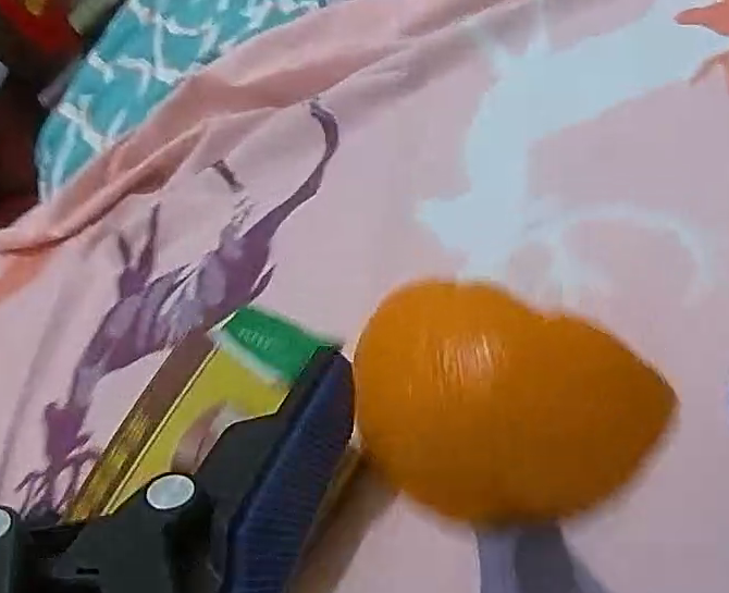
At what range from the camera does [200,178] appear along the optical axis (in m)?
0.372

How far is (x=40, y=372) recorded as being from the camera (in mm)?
363

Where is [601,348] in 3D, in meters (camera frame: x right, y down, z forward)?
(0.056, 0.013, 0.153)

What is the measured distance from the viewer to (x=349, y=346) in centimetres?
22.8

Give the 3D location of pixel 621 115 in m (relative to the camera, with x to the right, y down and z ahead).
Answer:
(0.090, -0.064, 0.218)

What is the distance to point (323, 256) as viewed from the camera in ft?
0.886

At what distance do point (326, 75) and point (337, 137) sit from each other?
0.056 metres

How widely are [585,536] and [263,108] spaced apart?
0.307 meters

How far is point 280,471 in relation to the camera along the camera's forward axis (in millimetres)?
93

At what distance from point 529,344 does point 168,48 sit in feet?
1.779

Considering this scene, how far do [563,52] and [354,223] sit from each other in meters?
0.114

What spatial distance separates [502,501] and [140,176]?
1.161 ft

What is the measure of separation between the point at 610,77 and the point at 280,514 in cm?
21.3

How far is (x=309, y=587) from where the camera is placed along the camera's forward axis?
0.595ft

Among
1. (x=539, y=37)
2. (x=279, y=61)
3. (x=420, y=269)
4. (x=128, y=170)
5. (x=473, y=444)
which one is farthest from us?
(x=128, y=170)

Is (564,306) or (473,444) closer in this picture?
(473,444)

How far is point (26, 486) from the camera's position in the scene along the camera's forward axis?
30.9cm

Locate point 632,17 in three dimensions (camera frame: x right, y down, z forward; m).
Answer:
(0.110, -0.117, 0.249)

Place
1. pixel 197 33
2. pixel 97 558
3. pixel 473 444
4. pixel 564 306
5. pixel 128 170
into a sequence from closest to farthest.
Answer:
pixel 97 558 → pixel 473 444 → pixel 564 306 → pixel 128 170 → pixel 197 33

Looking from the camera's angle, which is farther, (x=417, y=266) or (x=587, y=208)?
(x=417, y=266)

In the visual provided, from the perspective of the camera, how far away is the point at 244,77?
15.69 inches

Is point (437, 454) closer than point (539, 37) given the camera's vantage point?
Yes

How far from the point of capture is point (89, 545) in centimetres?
7.7
